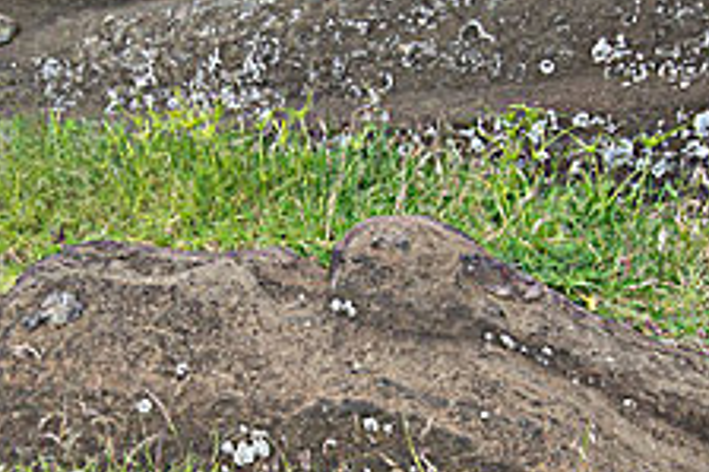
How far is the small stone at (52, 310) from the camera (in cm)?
247.7
